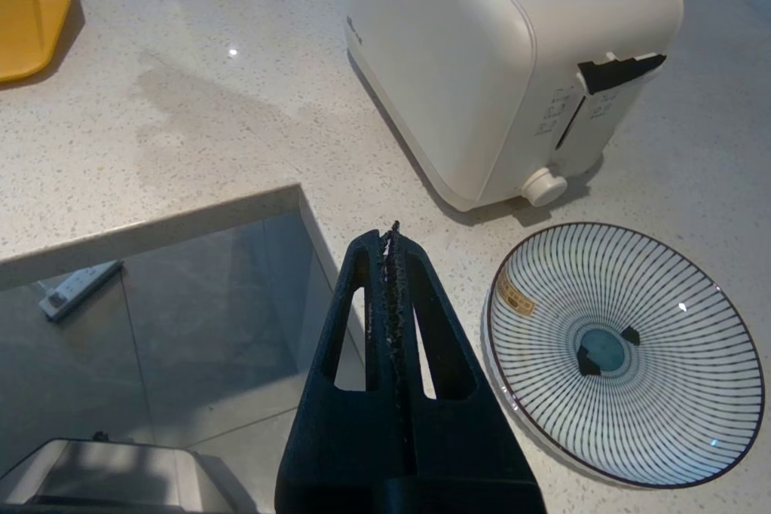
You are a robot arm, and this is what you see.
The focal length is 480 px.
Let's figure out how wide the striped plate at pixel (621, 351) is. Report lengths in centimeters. 19.4 cm
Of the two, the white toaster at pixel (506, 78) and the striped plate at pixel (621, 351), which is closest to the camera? the white toaster
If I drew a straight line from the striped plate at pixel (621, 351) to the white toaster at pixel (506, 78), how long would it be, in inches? 9.1 in
